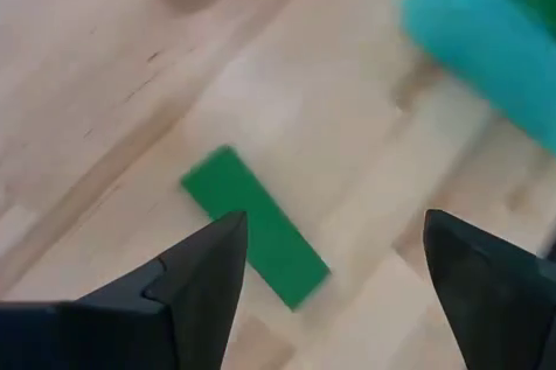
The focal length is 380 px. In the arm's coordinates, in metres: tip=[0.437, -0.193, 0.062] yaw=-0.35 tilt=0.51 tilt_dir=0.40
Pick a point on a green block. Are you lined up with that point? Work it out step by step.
Green block: at (257, 224)
Where the gripper would land: (272, 204)
Gap right in the image ≈ -0.007 m
Gap up in the image ≈ -0.009 m
Image right, in the arm's axes = (cos(yaw), sin(yaw)) = (cos(-0.35), sin(-0.35)) = (0.939, -0.343)
Image up, in the arm's axes = (-sin(yaw), cos(yaw)) = (0.343, 0.939)
Move = gap right × image right + gap up × image up = -0.007 × (0.939, -0.343) + (-0.009) × (0.343, 0.939) = (-0.010, -0.006) m
Goal = tip + move = (0.437, -0.193) + (-0.010, -0.006) = (0.427, -0.199) m
Length of the move = √((-0.010)² + (-0.006)²) = 0.012 m
Lined up (within 0.02 m)? 0.012 < 0.02, so yes
